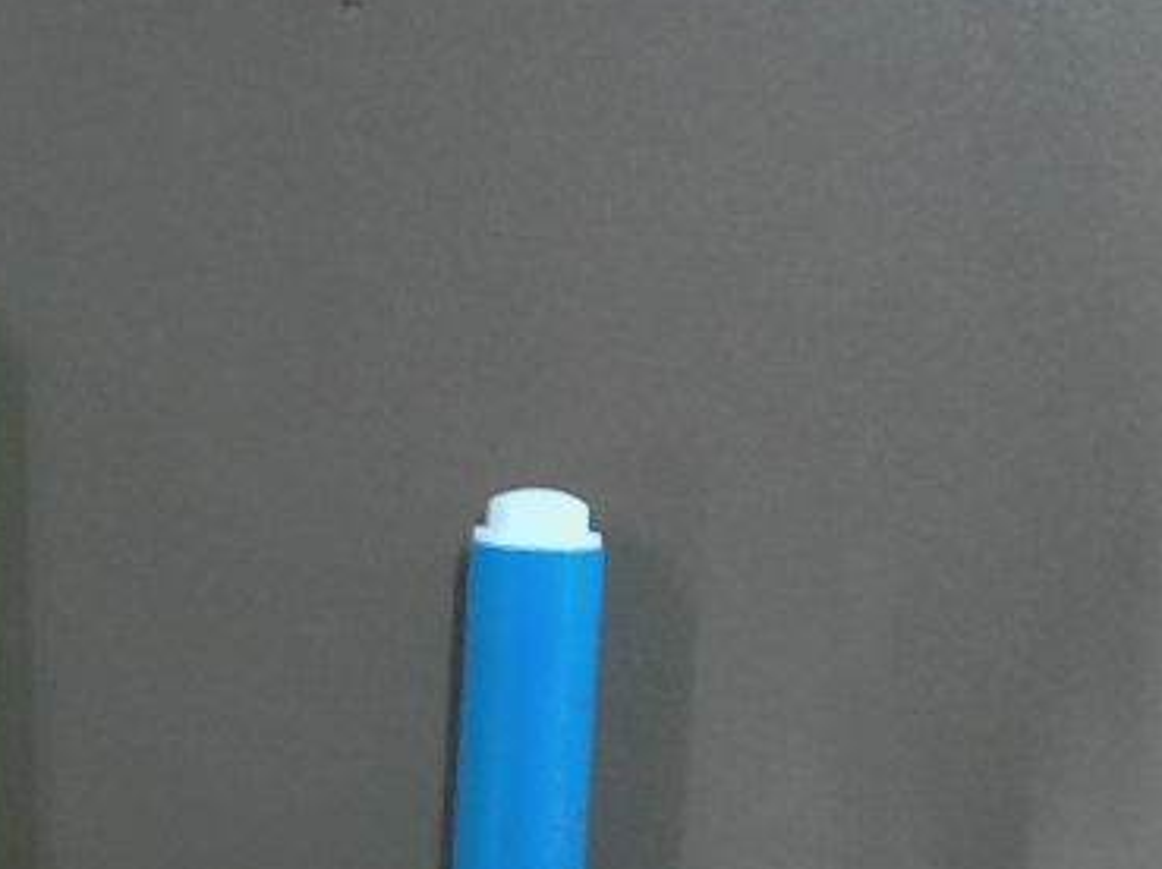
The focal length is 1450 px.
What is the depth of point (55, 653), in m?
0.181
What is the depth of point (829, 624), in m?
0.179
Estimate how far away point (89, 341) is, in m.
0.181
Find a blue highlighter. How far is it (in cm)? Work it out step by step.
Pixel: (536, 555)
Edge pixels: (454, 850), (583, 858)
Apparent size = √((583 − 454)² + (858 − 850)²) = 129 px
Physical size ≈ 1.5 cm
Distance = focal length × physical size ÷ apparent size = 1450 × 1.5 ÷ 129 = 16.9 cm
